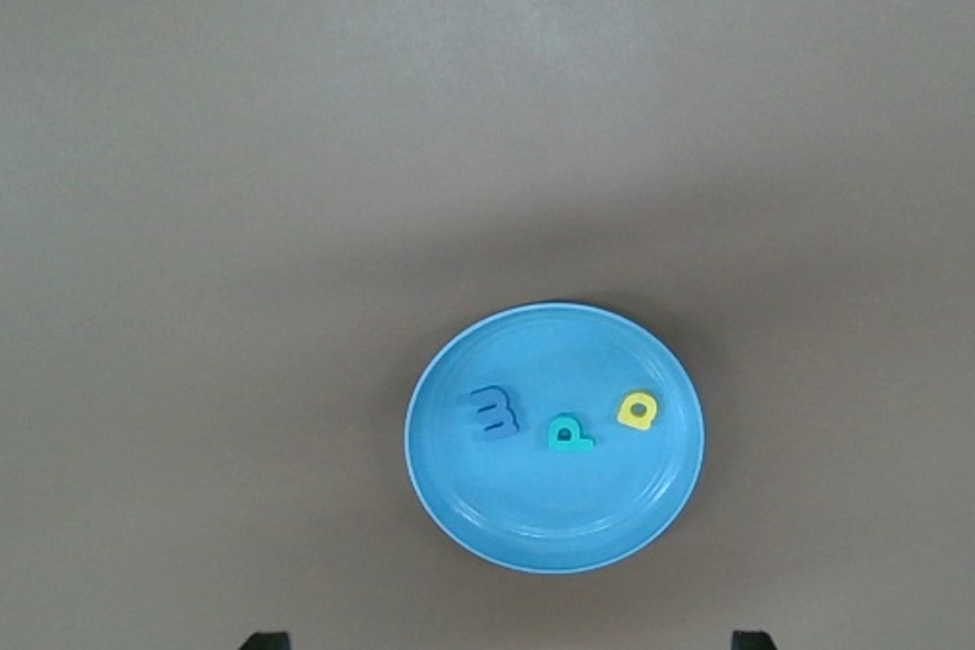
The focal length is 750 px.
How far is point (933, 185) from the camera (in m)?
0.47
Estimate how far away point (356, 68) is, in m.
0.44
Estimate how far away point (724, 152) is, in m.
0.46
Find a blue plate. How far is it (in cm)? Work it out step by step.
Position in the image: (551, 420)
Edges: (405, 438), (703, 438)
Apparent span = 703 - 405 = 298 px
Real span: about 19.7 cm
Distance = focal length * real span / apparent span = 750 * 19.7 / 298 = 49.6 cm
